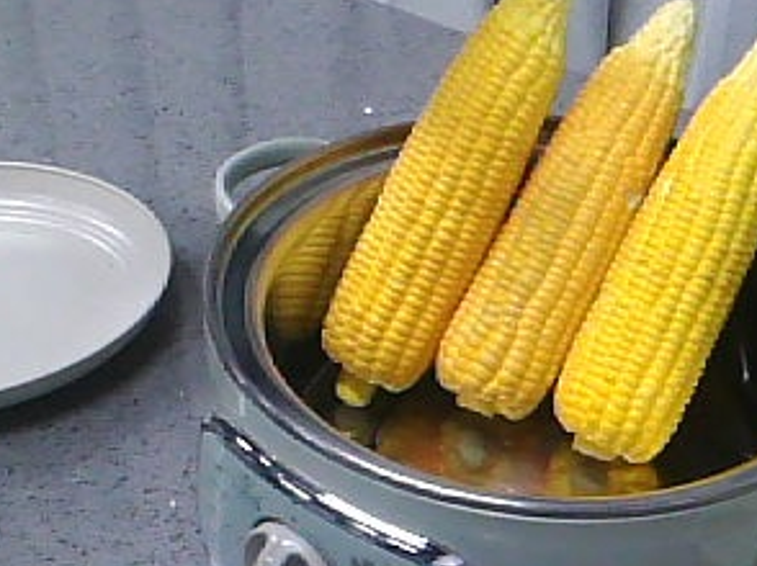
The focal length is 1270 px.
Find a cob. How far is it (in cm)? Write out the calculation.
Position in the image: (457, 173)
Endpoints: (404, 148), (510, 200)
Size in the image = √((510 − 404)² + (200 − 148)²) = 118 px
Real size ≈ 4.6 cm
Distance = focal length × real size ÷ size in the image = 1270 × 4.6 ÷ 118 = 49.5 cm
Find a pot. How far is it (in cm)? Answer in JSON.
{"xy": [405, 523], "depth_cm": 37.3}
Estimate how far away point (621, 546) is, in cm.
37.1
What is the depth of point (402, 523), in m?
0.374
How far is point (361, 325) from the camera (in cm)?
49.1
